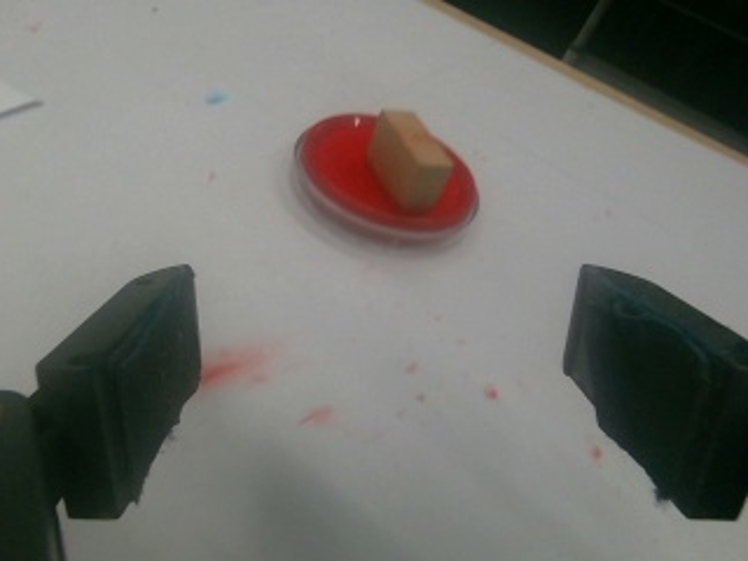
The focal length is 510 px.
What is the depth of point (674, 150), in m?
0.347
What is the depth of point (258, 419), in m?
0.139
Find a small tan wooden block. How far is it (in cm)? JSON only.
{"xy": [410, 160], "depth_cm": 18.0}
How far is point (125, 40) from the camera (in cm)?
25.7
